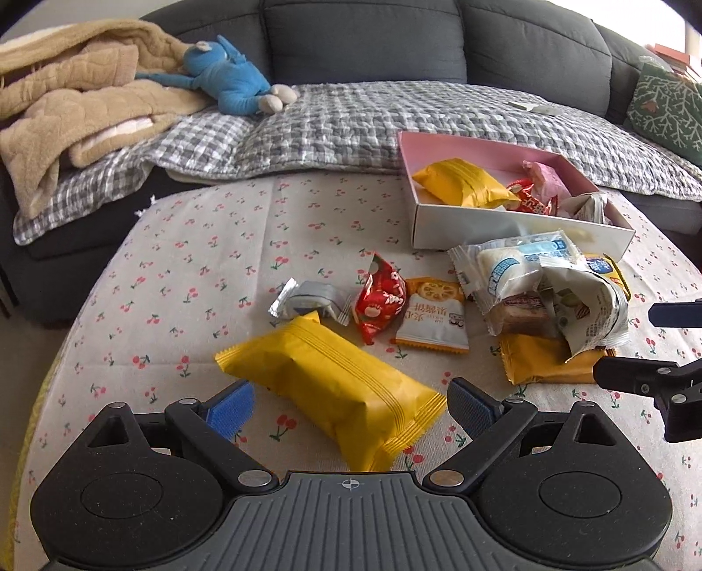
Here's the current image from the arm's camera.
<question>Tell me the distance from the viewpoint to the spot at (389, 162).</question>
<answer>Roughly 41.4 cm</answer>
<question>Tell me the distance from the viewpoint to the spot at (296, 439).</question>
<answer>Roughly 17.8 cm</answer>
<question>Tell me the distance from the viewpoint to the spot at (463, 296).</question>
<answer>Roughly 24.5 cm</answer>
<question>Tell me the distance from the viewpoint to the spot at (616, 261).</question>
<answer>Roughly 27.7 cm</answer>
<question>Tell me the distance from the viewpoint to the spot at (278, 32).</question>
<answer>Roughly 65.9 cm</answer>
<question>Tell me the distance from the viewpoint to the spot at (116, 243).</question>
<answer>Roughly 47.9 cm</answer>
